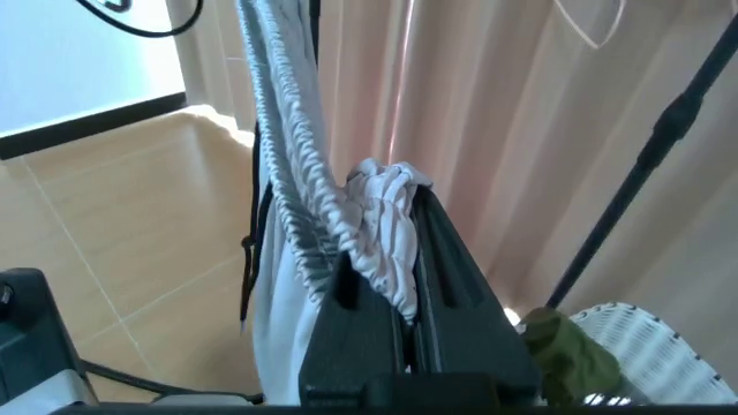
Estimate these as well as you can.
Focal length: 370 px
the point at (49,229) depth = 1.31 m.
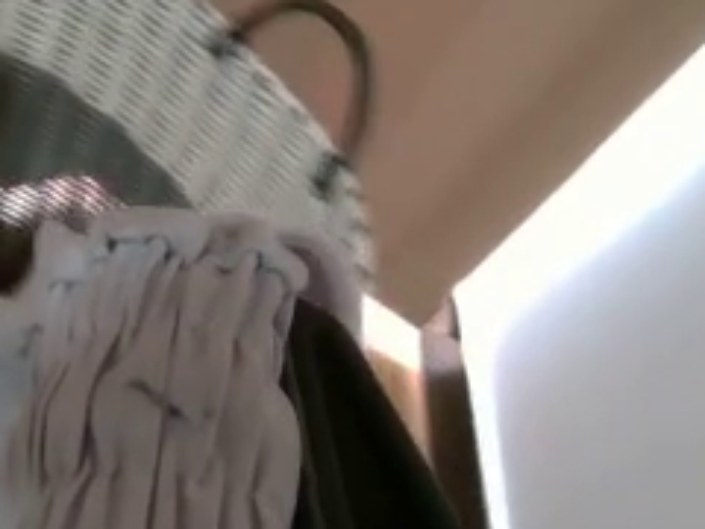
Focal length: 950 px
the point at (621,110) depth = 1.07 m.
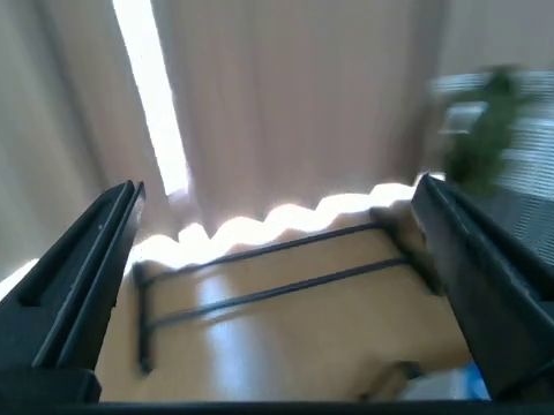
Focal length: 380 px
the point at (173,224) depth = 1.11 m.
